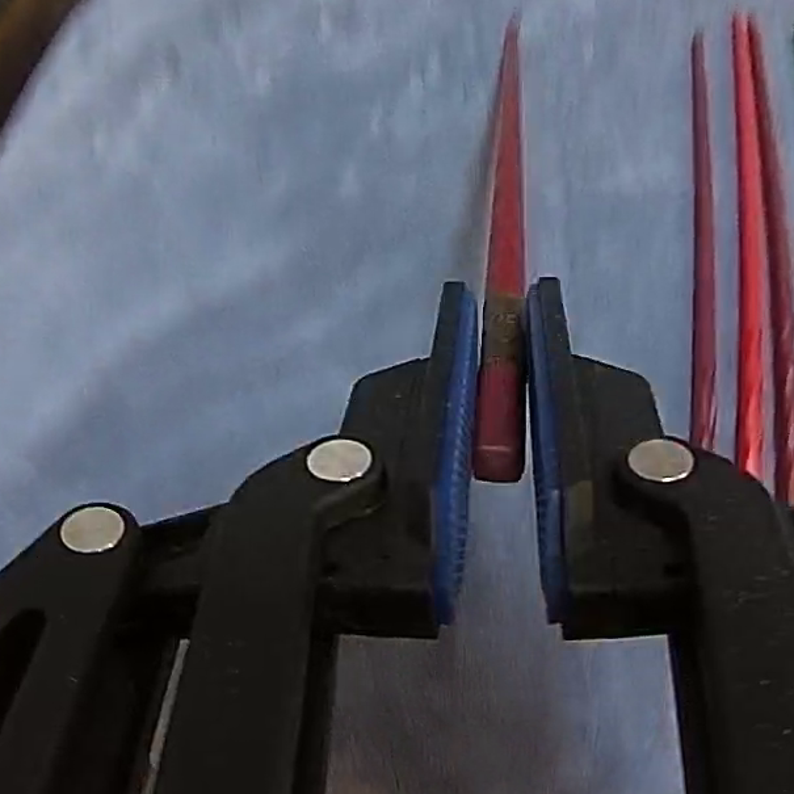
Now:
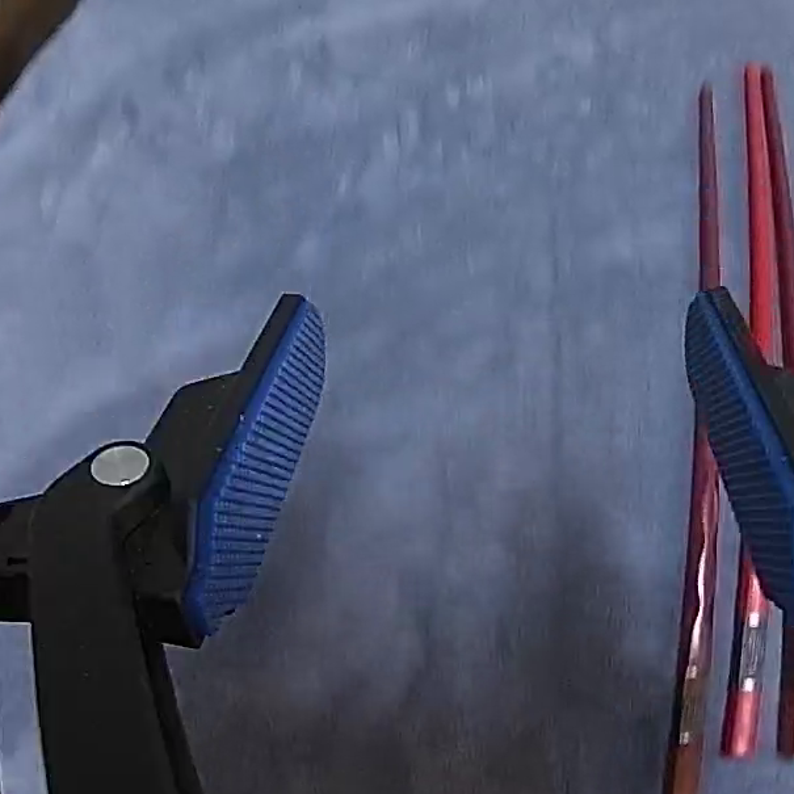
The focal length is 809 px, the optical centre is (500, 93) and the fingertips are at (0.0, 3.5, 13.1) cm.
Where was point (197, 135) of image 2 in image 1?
[238, 81]
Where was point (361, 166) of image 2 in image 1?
[390, 106]
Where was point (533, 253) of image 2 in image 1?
[546, 182]
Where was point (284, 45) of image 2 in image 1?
out of view
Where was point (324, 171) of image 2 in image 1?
[357, 111]
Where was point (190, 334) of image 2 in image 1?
[246, 260]
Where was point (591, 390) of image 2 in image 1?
[602, 303]
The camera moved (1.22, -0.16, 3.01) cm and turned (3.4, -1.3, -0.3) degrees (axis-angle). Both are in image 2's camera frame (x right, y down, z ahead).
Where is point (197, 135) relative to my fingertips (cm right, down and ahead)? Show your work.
In image 1: (238, 81)
Lens distortion: too large to triangulate
Estimated depth ≈ 26.3 cm
Right of the camera ≈ -10.4 cm
Down from the camera ≈ 1.5 cm
From the fingertips = (right, down, depth) − fingertips = (-10.4, 1.5, 26.3) − (0.0, 3.5, 13.1) = (-10.4, -2.0, 13.2) cm
Would closing now pinch that exact spot? no
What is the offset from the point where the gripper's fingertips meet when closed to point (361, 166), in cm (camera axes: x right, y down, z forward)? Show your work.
In image 1: (390, 106)
Lens distortion: small
Corrected for the turn = (390, 106) rotated by (-3.4, 1.3, 0.3) degrees = (408, 153)
Parallax in x = 408 − 361 = 47 px
Pixels from centre = 408 − 500 = -92 px
Depth = (focal length × move right − pixels from centre × move ahead) ÷ parallax = (809 × 1.22 − (-92) × 3.01) ÷ 47 = (986.98 − (-276.92)) ÷ 47 = 1263.9 ÷ 47 = 26.9 cm
Right of the camera = (x − centre x) × depth ÷ focal length = (361 − 500) × 26.9 ÷ 809 = -4.6 cm
Down from the camera = (y − centre y) × depth ÷ focal length = (166 − 93) × 26.9 ÷ 809 = 2.4 cm
From the fingertips = (right, down, depth) − fingertips = (-4.6, 2.4, 26.9) − (0.0, 3.5, 13.1) = (-4.6, -1.1, 13.8) cm
Would closing now pinch that exact spot? no
